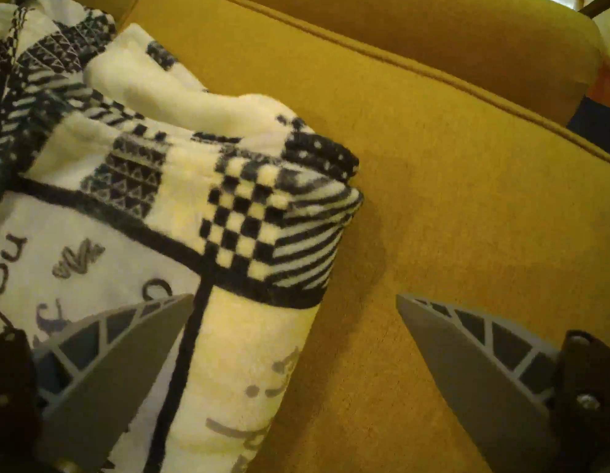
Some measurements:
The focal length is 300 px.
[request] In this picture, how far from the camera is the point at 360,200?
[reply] 17.8 cm
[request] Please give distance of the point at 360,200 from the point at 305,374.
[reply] 13.6 cm
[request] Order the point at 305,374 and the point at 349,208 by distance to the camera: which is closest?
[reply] the point at 349,208
